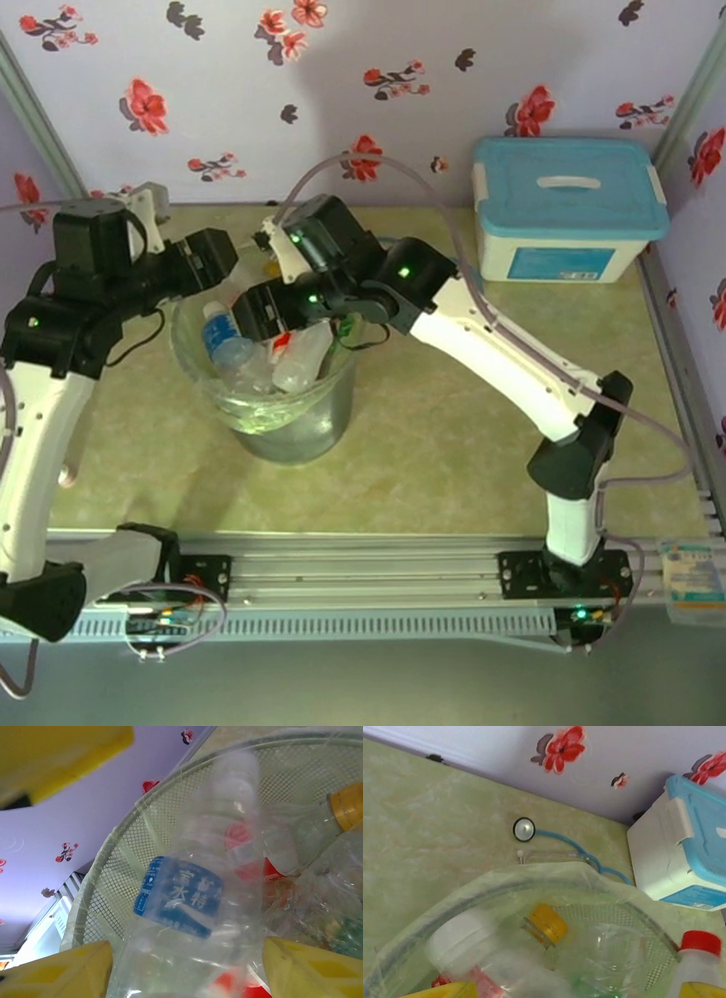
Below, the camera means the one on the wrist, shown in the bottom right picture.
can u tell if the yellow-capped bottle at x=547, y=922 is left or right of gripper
left
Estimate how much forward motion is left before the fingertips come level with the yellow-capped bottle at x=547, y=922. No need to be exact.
114mm
